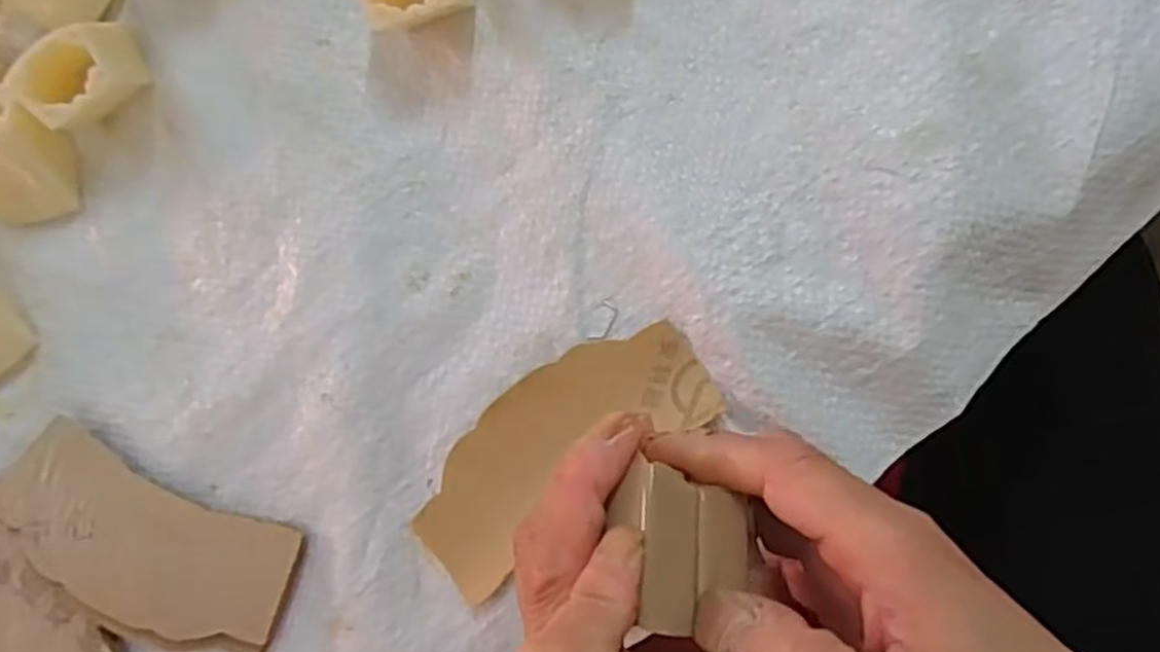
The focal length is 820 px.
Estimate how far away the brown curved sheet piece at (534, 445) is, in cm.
27.7
